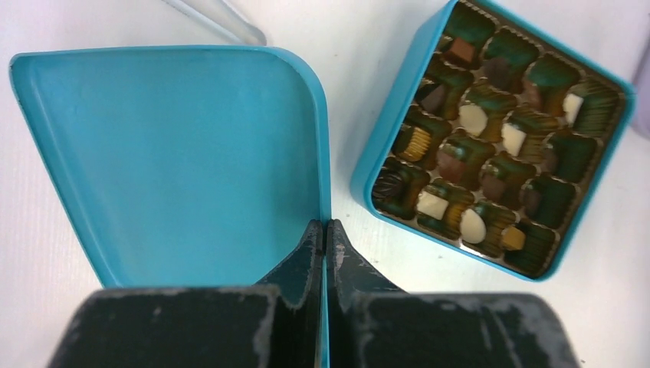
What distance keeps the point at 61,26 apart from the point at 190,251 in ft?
0.72

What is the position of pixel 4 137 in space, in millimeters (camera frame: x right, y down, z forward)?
(-255, -37, 257)

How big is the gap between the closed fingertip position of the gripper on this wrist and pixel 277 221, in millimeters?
27

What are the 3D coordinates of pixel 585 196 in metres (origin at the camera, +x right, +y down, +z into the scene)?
(0.214, 0.010, 0.275)

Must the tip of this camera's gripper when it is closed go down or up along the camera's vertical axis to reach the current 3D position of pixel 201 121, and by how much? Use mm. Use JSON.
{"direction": "up", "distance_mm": 48}

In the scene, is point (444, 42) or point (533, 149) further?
point (533, 149)

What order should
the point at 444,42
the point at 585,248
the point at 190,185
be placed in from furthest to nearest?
the point at 585,248, the point at 444,42, the point at 190,185

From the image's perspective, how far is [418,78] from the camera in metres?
0.24

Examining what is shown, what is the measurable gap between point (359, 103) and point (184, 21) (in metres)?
0.16

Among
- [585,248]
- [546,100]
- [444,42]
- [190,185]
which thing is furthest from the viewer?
[585,248]

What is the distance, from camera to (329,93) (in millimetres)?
290

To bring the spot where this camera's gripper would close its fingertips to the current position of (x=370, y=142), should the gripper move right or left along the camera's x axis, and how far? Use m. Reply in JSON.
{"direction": "right", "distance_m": 0.037}

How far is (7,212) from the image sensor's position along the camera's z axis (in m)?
0.26

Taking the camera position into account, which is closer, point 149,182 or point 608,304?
point 149,182

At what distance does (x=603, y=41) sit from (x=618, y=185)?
0.15 meters

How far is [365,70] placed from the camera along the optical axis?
292 mm

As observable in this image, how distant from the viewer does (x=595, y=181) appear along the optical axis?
273 mm

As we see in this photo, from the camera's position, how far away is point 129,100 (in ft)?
0.51

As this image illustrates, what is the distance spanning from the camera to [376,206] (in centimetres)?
27.4

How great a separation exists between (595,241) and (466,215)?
0.564ft

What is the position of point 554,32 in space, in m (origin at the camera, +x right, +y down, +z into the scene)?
(0.215, -0.146, 0.313)

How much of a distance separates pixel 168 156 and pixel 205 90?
4.0cm

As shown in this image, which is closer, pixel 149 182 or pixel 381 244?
pixel 149 182

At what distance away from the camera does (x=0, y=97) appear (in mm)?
254

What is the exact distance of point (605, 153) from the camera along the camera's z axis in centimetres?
27.5

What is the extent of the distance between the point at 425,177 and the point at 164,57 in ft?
0.68

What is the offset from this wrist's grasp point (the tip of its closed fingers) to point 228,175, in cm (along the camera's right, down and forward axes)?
(-4.7, -2.3, 0.9)
